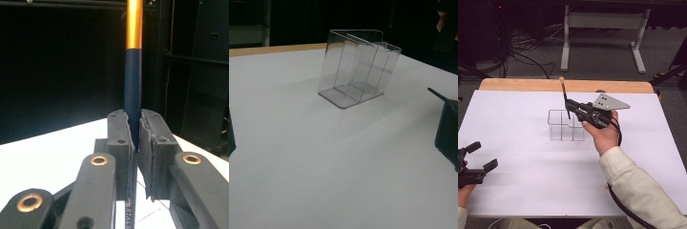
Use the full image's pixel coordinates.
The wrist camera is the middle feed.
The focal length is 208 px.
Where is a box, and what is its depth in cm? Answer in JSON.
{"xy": [357, 69], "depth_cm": 29.4}
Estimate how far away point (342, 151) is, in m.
0.24
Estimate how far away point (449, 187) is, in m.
0.22
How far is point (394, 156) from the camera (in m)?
0.25
